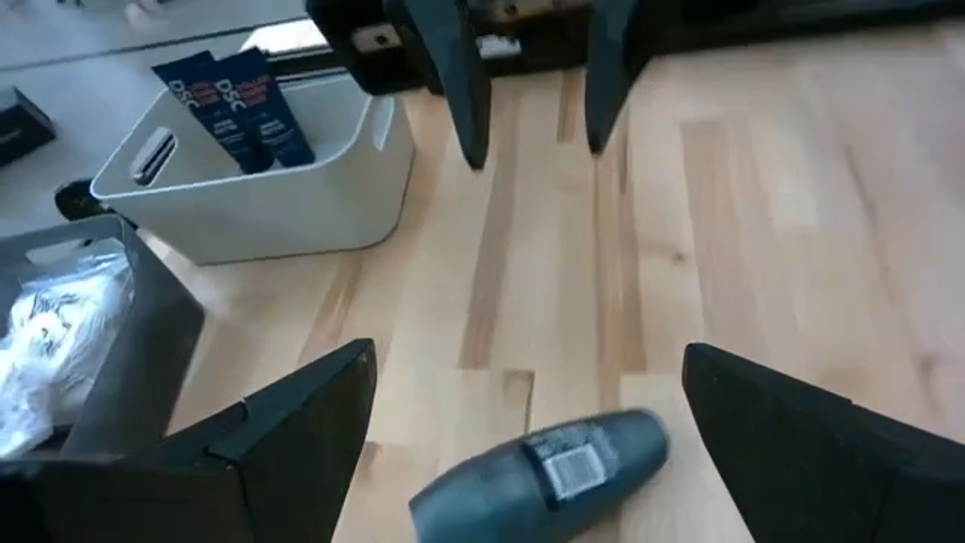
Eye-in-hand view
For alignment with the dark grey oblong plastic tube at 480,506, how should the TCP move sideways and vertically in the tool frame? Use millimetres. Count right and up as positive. (-13, -89)
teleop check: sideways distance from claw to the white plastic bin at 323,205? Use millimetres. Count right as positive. -112
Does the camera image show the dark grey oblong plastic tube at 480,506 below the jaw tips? yes
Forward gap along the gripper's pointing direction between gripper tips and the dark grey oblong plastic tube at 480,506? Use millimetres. 47
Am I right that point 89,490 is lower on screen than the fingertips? yes
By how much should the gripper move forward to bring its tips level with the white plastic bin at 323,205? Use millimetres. 203
